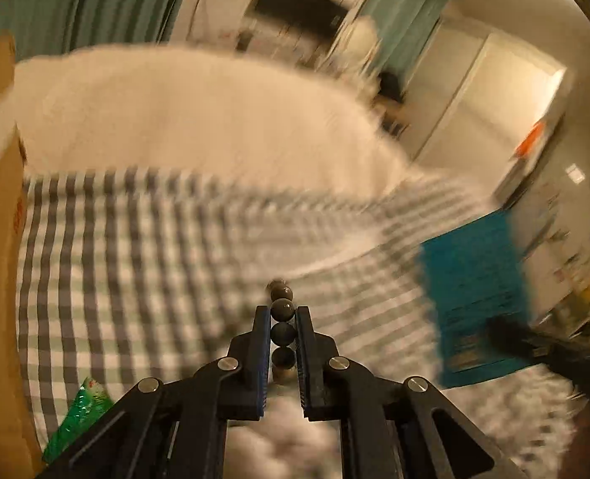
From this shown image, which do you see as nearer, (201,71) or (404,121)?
(201,71)

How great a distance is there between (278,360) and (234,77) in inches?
14.73

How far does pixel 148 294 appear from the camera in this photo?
0.151 metres

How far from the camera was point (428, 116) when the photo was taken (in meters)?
1.935

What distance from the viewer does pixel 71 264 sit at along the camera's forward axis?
13.0cm

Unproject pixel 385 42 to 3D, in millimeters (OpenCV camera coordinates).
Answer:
(858, -1808, 1749)

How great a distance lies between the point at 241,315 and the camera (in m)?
0.178

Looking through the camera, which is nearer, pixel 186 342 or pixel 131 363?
pixel 131 363

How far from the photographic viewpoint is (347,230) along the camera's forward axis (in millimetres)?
290

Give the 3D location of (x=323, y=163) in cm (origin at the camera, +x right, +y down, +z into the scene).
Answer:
(4.0, -10.6, 35.0)

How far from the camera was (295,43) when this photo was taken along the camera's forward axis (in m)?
1.629

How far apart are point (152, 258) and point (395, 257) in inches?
9.67

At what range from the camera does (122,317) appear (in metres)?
0.133

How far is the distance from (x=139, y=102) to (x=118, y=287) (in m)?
0.207

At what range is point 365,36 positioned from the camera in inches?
65.63

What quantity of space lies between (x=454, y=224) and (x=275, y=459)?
0.334m

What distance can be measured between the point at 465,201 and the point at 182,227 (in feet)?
1.235

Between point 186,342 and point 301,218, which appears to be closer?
point 186,342

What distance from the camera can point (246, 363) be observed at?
0.079 m

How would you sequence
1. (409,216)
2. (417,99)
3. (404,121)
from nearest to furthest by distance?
(409,216)
(404,121)
(417,99)

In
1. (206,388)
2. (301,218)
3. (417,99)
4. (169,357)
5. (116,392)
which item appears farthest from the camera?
(417,99)

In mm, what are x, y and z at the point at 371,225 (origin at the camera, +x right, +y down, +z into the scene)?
(97, -18, 318)

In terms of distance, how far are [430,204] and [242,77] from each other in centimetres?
33.3
